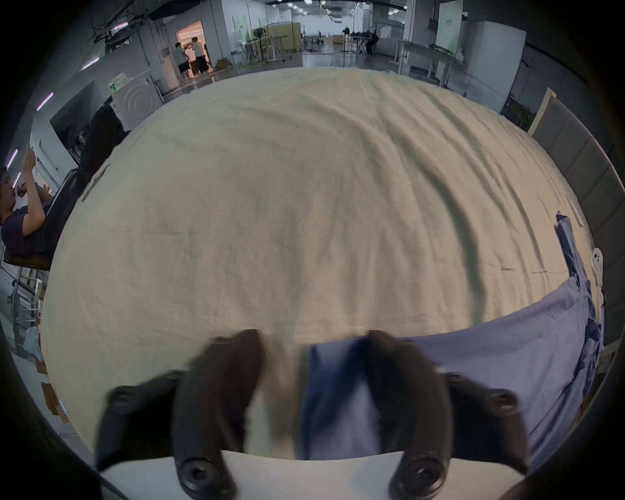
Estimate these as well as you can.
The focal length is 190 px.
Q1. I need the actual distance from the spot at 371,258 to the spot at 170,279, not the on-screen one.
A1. Around 165 mm.

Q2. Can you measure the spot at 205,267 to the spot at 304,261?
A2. Around 80 mm.

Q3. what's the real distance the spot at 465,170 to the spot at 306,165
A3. Around 205 mm.

